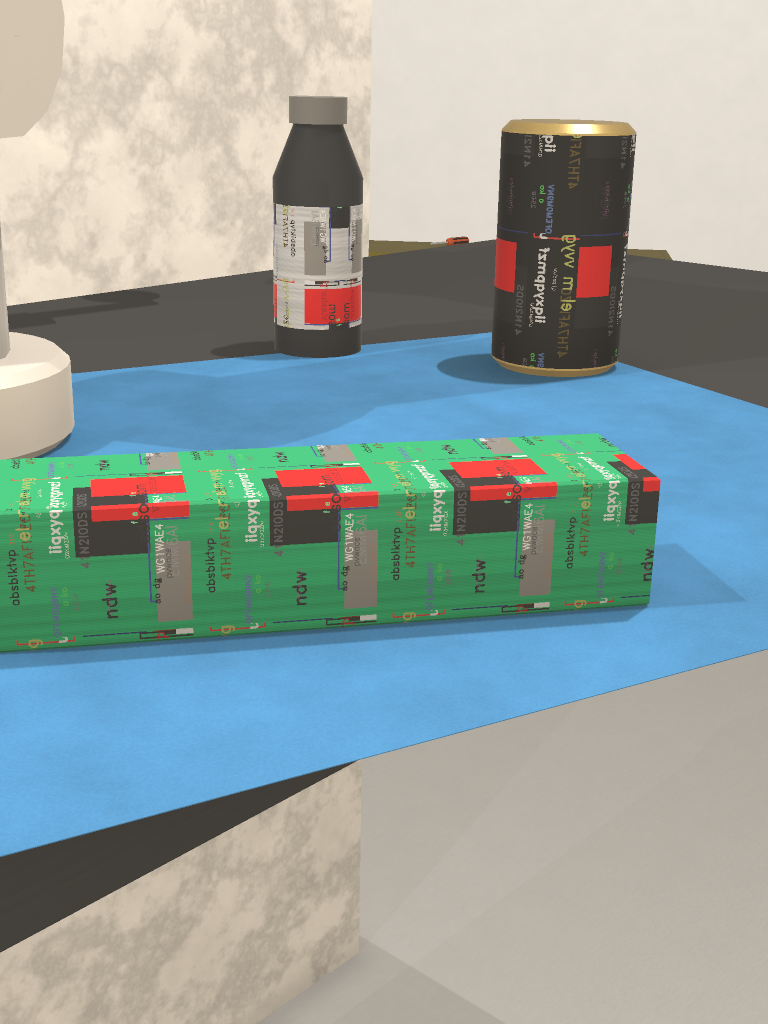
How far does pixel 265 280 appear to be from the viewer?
919 mm

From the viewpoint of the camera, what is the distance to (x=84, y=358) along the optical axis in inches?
26.38

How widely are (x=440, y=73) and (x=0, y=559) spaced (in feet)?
8.969

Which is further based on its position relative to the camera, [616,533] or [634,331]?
[634,331]

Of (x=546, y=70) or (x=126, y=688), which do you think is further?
(x=546, y=70)

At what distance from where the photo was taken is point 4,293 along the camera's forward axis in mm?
512

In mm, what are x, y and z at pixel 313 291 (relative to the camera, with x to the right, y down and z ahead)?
(-37, -114, 669)

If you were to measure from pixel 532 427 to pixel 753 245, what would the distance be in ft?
8.317

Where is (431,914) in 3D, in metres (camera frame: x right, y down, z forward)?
(0.061, 0.514, 1.645)

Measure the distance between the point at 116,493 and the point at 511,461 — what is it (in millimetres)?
113

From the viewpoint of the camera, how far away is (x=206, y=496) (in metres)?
0.338

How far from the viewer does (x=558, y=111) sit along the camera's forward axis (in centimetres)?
286.3

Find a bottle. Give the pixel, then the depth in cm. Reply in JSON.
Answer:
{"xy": [317, 234], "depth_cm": 65.9}

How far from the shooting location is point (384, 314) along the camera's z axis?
803mm

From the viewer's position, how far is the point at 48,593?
0.334m

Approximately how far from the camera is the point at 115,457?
37.0 cm

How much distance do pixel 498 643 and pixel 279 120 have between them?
0.914 meters
